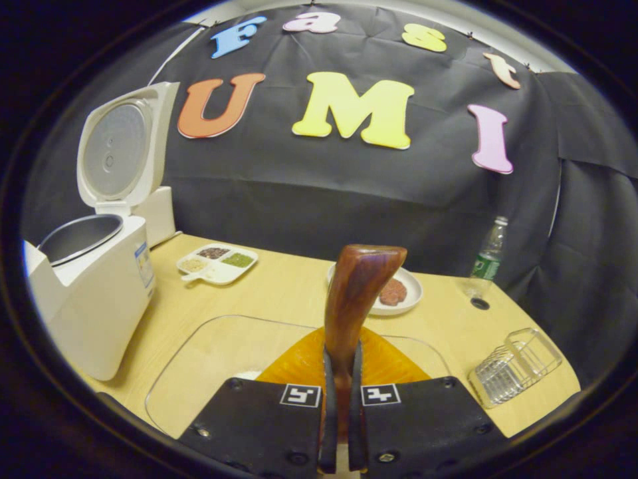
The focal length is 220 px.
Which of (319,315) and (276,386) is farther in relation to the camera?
(319,315)

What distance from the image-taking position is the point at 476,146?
506 mm

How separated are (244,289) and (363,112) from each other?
2.019 feet

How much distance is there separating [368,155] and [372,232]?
0.26 m

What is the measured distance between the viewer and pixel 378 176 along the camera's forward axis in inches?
22.74

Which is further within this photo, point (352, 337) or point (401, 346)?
point (401, 346)

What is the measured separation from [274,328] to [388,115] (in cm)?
67.6

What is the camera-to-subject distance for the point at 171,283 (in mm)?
334

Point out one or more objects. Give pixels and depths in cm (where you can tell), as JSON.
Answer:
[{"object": "wooden table", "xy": [285, 287], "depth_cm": 39.8}, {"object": "wire chopstick holder", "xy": [514, 366]}, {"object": "plastic bottle", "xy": [487, 256], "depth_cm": 38.6}, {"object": "white toaster", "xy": [161, 213], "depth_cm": 43.7}, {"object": "clear rice tray", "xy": [232, 346]}, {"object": "brown wooden spoon", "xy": [357, 292], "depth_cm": 8.6}]

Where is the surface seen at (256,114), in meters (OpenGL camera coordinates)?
(-0.198, 0.427, -0.523)

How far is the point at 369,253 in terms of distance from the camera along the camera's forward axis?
8.4 centimetres

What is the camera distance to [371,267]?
0.277 ft

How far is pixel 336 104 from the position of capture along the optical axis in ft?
1.70

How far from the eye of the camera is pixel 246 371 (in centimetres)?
19.7

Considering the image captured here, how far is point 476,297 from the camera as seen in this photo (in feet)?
1.31

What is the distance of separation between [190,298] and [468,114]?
966 millimetres

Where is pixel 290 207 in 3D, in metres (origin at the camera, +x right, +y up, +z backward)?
(-0.082, 0.103, -0.612)

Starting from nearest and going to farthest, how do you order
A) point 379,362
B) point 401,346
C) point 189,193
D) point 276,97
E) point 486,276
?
point 379,362
point 401,346
point 486,276
point 276,97
point 189,193
